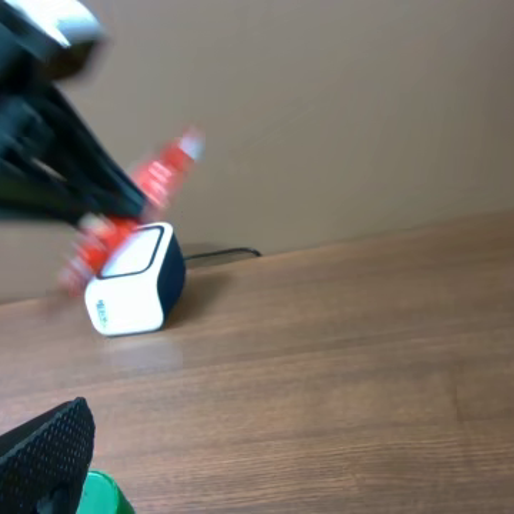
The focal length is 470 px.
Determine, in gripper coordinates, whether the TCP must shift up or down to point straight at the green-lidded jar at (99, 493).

Move down.

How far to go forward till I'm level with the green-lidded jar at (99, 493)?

Roughly 0.087 metres.

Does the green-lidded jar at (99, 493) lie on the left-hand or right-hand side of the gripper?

Confirmed: left.

